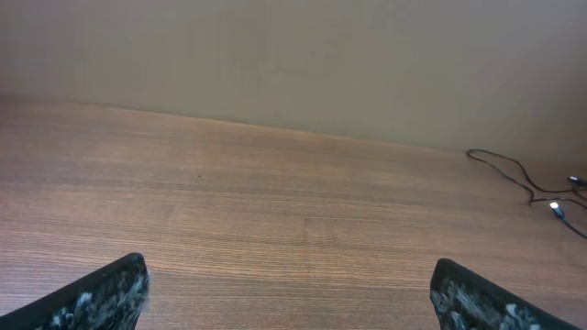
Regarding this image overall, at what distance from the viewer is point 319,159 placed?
53.3 cm

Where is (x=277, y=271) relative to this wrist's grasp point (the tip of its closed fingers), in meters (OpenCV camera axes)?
(-0.016, 0.076, 0.214)

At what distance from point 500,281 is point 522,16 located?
1.652ft

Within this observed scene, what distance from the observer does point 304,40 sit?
1.809 ft

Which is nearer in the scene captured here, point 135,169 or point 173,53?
point 135,169

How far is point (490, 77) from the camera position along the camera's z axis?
2.005 ft

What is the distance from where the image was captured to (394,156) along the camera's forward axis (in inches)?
23.70

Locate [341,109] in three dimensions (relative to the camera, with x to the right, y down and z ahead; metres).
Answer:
(0.100, -0.118, 0.625)

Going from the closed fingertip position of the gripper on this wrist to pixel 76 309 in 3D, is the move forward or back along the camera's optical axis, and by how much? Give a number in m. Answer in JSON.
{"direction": "back", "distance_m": 0.031}

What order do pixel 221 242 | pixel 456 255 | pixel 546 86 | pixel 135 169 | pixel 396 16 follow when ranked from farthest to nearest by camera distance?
pixel 546 86, pixel 396 16, pixel 135 169, pixel 456 255, pixel 221 242

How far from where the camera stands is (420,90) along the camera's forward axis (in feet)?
2.02

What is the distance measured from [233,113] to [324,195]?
28.4cm

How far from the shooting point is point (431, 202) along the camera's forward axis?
47.4 centimetres

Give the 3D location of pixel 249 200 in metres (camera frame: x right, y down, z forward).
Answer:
(-0.060, 0.046, 0.402)

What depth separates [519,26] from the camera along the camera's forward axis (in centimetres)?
56.4

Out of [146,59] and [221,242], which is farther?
[146,59]

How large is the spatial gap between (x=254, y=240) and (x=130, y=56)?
43.1cm

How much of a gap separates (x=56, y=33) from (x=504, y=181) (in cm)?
87.2

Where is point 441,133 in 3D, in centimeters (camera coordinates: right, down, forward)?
(33.4, -7.4, 67.1)

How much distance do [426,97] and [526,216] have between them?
0.29m

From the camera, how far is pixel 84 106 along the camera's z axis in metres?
0.56

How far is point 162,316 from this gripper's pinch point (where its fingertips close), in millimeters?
210

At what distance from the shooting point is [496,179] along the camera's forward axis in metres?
0.59

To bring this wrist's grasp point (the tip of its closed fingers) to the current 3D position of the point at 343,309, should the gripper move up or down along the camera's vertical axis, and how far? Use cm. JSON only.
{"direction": "down", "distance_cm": 10.4}

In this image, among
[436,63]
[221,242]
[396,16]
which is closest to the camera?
[221,242]

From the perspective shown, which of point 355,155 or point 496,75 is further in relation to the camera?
point 496,75

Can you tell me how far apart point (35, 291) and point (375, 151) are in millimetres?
540
